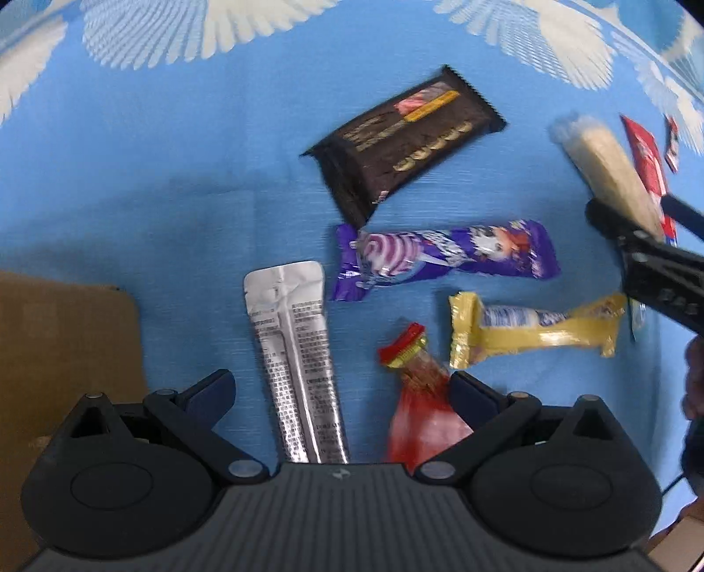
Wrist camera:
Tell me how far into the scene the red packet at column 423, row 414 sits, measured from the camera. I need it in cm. 15.5 cm
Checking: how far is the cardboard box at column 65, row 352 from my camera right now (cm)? 9.1 cm
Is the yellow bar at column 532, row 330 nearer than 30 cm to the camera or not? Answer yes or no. yes
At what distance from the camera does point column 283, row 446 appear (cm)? 15.8 cm
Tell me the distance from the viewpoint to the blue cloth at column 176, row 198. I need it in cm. 16.4 cm
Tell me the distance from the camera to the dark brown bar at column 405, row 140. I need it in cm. 16.2 cm
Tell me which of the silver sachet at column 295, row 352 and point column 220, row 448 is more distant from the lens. the silver sachet at column 295, row 352
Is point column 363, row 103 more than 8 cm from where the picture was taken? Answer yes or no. yes
